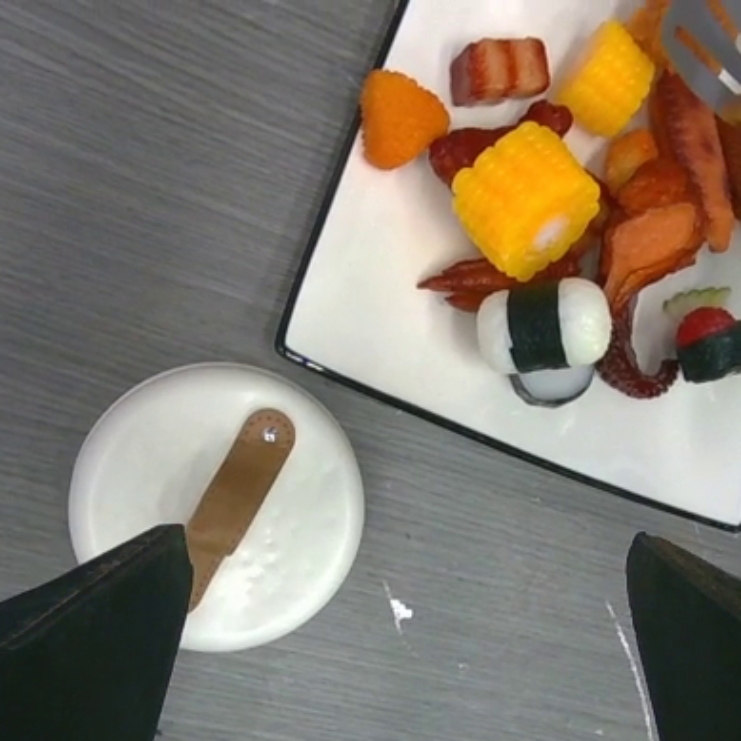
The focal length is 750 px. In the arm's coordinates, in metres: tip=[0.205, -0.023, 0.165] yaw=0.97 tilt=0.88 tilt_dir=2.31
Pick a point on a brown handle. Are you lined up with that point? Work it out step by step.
Brown handle: at (261, 446)
Where the gripper would land if lowered vertically: (315, 492)
Offset right in the image ~ -0.019 m
Offset up in the image ~ 0.017 m
Image right, in the arm's axes = (cos(yaw), sin(yaw)) = (cos(0.97), sin(0.97)) = (0.565, 0.825)
Image up, in the arm's axes = (-sin(yaw), cos(yaw)) = (-0.825, 0.565)
Move = offset right * image right + offset up * image up = -0.019 * (0.565, 0.825) + 0.017 * (-0.825, 0.565) = (-0.025, -0.006) m
Goal = tip + move = (0.205, -0.023) + (-0.025, -0.006) = (0.180, -0.029) m
Length of the move = sqrt((-0.025)**2 + (-0.006)**2) = 0.026 m
Lined up (within 0.02 m)? 0.026 >= 0.02, so no
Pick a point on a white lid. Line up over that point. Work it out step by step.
White lid: at (147, 461)
Where the gripper would land if lowered vertically: (315, 492)
Offset right in the image ~ -0.059 m
Offset up in the image ~ 0.012 m
Image right, in the arm's axes = (cos(yaw), sin(yaw)) = (cos(0.97), sin(0.97)) = (0.565, 0.825)
Image up, in the arm's axes = (-sin(yaw), cos(yaw)) = (-0.825, 0.565)
Move = offset right * image right + offset up * image up = -0.059 * (0.565, 0.825) + 0.012 * (-0.825, 0.565) = (-0.043, -0.042) m
Goal = tip + move = (0.205, -0.023) + (-0.043, -0.042) = (0.162, -0.065) m
Length of the move = sqrt((-0.043)**2 + (-0.042)**2) = 0.060 m
Already lined up (within 0.02 m)? 0.060 >= 0.02, so no
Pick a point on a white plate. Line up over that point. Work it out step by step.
White plate: at (677, 452)
Where the gripper would land if lowered vertically: (315, 492)
Offset right in the image ~ 0.157 m
Offset up in the image ~ 0.015 m
Image right, in the arm's axes = (cos(yaw), sin(yaw)) = (cos(0.97), sin(0.97)) = (0.565, 0.825)
Image up, in the arm's axes = (-sin(yaw), cos(yaw)) = (-0.825, 0.565)
Move = offset right * image right + offset up * image up = 0.157 * (0.565, 0.825) + 0.015 * (-0.825, 0.565) = (0.076, 0.138) m
Goal = tip + move = (0.205, -0.023) + (0.076, 0.138) = (0.281, 0.115) m
Length of the move = sqrt(0.076**2 + 0.138**2) = 0.158 m
Already lined up (within 0.02 m)? 0.158 >= 0.02, so no
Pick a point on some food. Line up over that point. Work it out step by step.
Food: at (496, 71)
Where the gripper would land if lowered vertically: (315, 492)
Offset right in the image ~ 0.066 m
Offset up in the image ~ 0.159 m
Image right, in the arm's axes = (cos(yaw), sin(yaw)) = (cos(0.97), sin(0.97)) = (0.565, 0.825)
Image up, in the arm's axes = (-sin(yaw), cos(yaw)) = (-0.825, 0.565)
Move = offset right * image right + offset up * image up = 0.066 * (0.565, 0.825) + 0.159 * (-0.825, 0.565) = (-0.094, 0.144) m
Goal = tip + move = (0.205, -0.023) + (-0.094, 0.144) = (0.111, 0.121) m
Length of the move = sqrt((-0.094)**2 + 0.144**2) = 0.172 m
Already lined up (within 0.02 m)? 0.172 >= 0.02, so no
